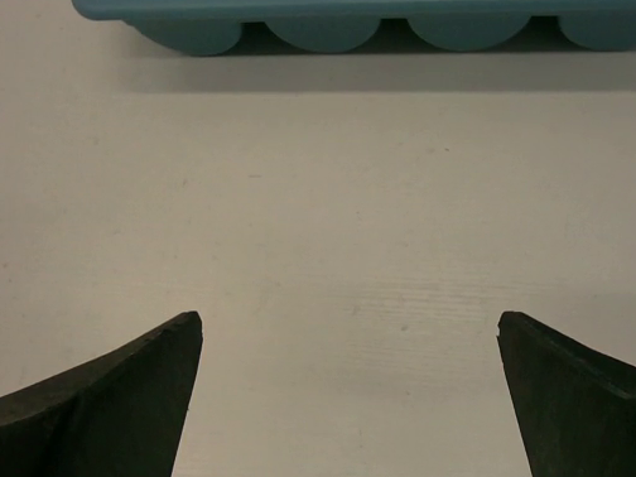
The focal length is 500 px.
- Where along the depth axis is the surface at (635, 160), counting from the camera, in centimetres? Format: JSON
- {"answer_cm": 36.8}
- Where along the depth axis is the surface at (240, 82), counting from the camera, in centimetres? Format: JSON
- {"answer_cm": 46.1}
- Where along the depth axis is the surface at (496, 400), counting from the camera, in centimetres? Format: JSON
- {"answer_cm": 33.3}
- Where along the depth axis is the surface at (236, 167), counting from the camera, in centimetres? Format: JSON
- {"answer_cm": 43.1}
